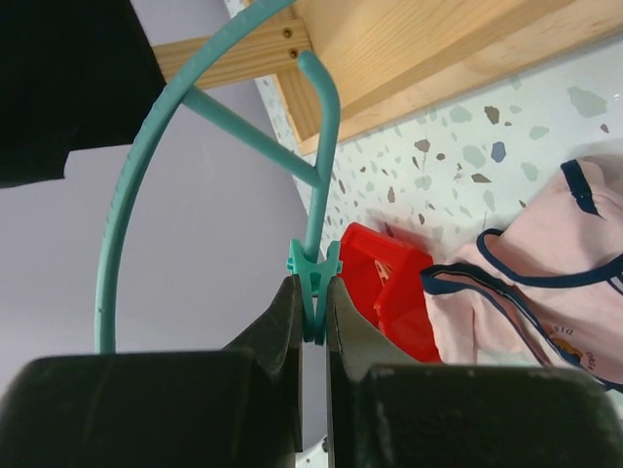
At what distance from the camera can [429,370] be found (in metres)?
0.033

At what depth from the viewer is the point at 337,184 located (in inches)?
20.97

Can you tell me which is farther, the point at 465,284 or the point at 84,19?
the point at 465,284

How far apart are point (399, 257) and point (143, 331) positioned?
53.0 centimetres

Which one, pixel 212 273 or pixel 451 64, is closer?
pixel 451 64

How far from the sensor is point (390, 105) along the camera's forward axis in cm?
26.7

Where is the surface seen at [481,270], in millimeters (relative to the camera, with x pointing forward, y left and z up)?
(297, -126, -24)

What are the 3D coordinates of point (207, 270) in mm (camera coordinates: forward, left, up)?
(728, 212, -58)

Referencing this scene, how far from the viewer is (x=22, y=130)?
0.840 ft

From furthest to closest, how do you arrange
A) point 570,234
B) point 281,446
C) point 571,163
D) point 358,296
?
point 358,296, point 570,234, point 571,163, point 281,446

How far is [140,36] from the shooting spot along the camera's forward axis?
266mm

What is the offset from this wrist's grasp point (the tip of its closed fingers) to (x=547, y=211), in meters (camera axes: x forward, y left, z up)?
(0.085, -0.142, 0.036)

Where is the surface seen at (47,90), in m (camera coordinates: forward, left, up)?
(0.249, 0.179, 0.098)

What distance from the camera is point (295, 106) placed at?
43.7 centimetres

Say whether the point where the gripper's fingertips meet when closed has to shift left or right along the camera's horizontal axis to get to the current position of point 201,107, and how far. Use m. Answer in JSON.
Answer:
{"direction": "left", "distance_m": 0.037}

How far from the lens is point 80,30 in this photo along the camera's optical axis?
0.241 meters

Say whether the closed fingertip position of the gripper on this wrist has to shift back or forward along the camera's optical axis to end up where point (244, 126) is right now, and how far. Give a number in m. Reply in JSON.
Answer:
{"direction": "back", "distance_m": 0.019}

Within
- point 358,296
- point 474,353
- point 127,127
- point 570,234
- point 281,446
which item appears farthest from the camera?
point 358,296

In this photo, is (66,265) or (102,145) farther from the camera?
(66,265)

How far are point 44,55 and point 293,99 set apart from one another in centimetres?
24.8

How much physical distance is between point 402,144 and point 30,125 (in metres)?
0.294

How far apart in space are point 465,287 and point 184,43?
0.346 meters

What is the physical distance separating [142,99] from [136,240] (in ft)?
1.483

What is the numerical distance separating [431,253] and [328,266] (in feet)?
0.896

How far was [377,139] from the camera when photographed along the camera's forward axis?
1.300 ft

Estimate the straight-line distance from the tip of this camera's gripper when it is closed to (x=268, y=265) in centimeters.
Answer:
62.9

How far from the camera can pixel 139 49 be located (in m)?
0.269
